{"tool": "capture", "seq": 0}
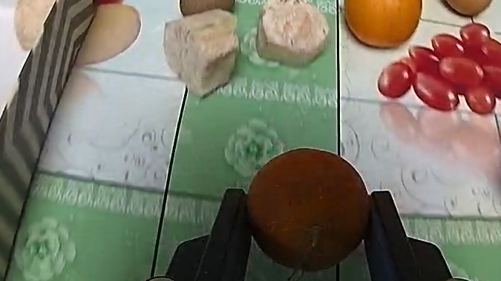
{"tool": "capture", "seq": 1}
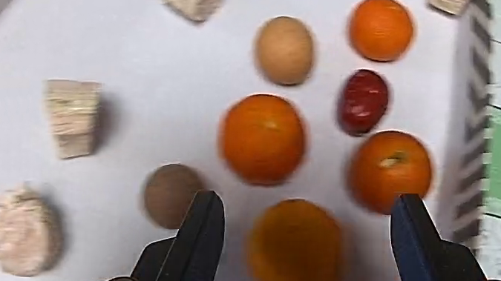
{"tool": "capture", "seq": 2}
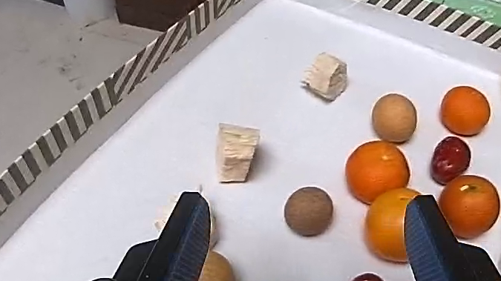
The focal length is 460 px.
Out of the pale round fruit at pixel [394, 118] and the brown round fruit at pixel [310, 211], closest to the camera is the brown round fruit.
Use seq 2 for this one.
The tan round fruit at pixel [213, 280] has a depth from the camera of 6.9 in.
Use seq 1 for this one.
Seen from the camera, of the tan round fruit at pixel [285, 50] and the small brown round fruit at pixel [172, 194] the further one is the tan round fruit.
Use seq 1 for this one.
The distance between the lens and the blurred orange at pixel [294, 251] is 5.2 in.
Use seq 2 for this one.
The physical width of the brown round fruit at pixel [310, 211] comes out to 0.9 in.
